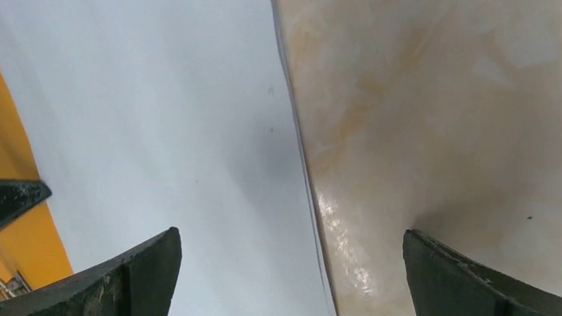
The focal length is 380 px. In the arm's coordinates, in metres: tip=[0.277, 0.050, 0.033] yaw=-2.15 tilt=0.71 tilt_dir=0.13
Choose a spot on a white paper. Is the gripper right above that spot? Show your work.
White paper: at (136, 55)
Where the gripper would land: (317, 214)
Gap right in the image ≈ -0.100 m
Gap up in the image ≈ 0.066 m
Image right, in the arm's axes = (cos(yaw), sin(yaw)) = (cos(-2.15), sin(-2.15)) = (-0.547, -0.837)
Image up, in the arm's axes = (-sin(yaw), cos(yaw)) = (0.837, -0.547)
Move = gap right × image right + gap up × image up = -0.100 × (-0.547, -0.837) + 0.066 × (0.837, -0.547) = (0.110, 0.048) m
Target = tip + move = (0.277, 0.050) + (0.110, 0.048) = (0.387, 0.098) m
Length of the move = √(0.110² + 0.048²) = 0.120 m
Lined up (within 0.02 m)? 0.120 ≥ 0.02, so no
